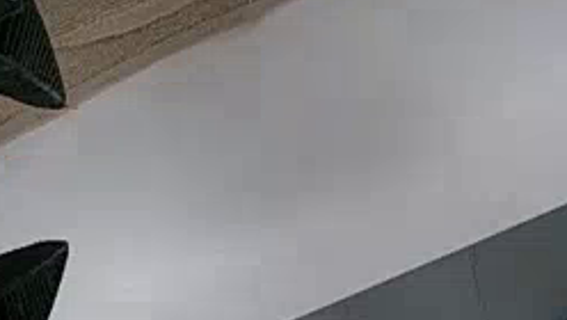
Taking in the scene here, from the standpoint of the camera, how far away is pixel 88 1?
237mm

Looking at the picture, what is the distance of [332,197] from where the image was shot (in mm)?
322

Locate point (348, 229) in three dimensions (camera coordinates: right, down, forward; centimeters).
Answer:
(4.2, 4.7, 33.5)

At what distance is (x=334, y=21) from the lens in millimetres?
275

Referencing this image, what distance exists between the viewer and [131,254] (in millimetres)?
303

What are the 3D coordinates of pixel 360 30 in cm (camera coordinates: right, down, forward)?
(4.1, -7.1, 28.1)

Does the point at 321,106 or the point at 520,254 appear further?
the point at 520,254

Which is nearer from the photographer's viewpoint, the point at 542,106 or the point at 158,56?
the point at 158,56

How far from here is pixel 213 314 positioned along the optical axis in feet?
1.11

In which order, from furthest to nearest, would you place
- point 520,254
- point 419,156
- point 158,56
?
point 520,254
point 419,156
point 158,56

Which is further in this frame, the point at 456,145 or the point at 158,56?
the point at 456,145

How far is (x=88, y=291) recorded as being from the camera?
0.31m

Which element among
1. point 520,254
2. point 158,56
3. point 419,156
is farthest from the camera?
point 520,254

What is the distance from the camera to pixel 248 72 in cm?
27.4

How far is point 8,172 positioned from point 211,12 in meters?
0.14

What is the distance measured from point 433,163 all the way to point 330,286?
0.11 metres

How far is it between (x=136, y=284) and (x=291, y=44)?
0.589 feet

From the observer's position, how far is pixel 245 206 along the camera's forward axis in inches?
12.17

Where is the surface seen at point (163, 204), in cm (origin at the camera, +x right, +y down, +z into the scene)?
(-7.3, 2.7, 29.4)

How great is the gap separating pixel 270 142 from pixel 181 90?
0.202ft

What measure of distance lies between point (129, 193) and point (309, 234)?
120mm

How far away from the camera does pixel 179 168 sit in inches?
11.30

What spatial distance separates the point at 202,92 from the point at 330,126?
0.262 ft
